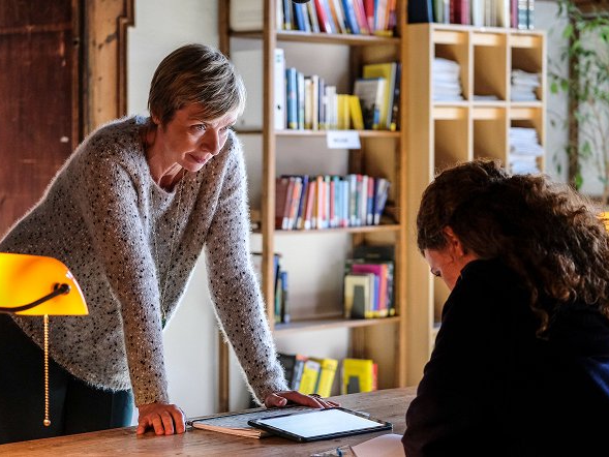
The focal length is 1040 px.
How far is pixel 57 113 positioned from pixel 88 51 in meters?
0.27

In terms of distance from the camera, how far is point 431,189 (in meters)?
1.83

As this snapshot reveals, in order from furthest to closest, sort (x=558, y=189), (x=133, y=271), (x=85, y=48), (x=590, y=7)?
1. (x=590, y=7)
2. (x=85, y=48)
3. (x=133, y=271)
4. (x=558, y=189)

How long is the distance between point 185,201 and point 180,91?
314 mm

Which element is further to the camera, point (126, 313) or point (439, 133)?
point (439, 133)

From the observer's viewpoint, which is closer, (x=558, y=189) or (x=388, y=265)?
(x=558, y=189)

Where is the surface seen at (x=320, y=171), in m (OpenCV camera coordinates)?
(0.07, -0.26, 4.81)

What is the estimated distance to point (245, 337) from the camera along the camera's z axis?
2.44m

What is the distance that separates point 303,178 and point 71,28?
113 centimetres

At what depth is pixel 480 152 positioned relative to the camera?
197 inches

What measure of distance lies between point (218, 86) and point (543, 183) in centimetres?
74

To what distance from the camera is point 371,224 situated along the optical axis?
4747 mm

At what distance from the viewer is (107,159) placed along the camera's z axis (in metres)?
2.16

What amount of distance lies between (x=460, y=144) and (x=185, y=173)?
2628mm

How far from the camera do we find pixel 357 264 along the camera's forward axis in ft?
15.7

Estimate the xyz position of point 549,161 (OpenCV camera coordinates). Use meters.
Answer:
(1.42, -0.39, 6.01)

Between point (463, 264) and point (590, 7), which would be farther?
point (590, 7)

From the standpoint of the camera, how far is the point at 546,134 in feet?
19.9

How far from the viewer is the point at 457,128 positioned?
4809 millimetres

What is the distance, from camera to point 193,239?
2.44 metres

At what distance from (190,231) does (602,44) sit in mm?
4213

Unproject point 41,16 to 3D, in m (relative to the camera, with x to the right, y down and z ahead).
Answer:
(-1.02, -0.82, 4.05)

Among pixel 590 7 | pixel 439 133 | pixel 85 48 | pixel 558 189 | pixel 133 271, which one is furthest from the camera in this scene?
pixel 590 7
